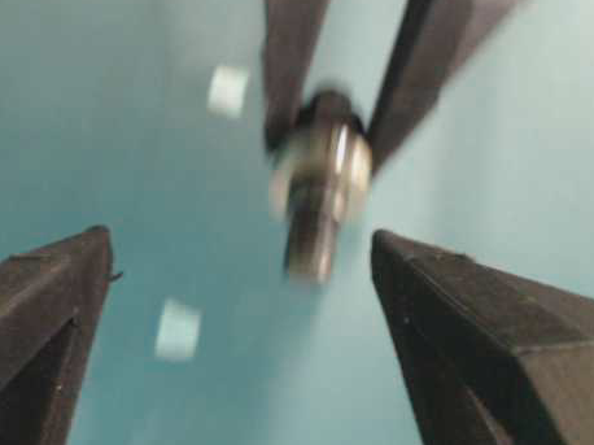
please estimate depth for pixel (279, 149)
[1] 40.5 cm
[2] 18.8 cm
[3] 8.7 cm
[2] 18.8 cm
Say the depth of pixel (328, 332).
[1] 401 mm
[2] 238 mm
[2] 238 mm
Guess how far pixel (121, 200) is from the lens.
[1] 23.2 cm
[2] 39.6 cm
[1] 23.2 cm
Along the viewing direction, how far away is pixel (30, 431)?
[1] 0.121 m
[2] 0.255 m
[1] 0.121 m
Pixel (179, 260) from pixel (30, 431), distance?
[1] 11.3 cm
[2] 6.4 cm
[1] 11.3 cm
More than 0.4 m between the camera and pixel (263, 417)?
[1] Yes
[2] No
[2] No
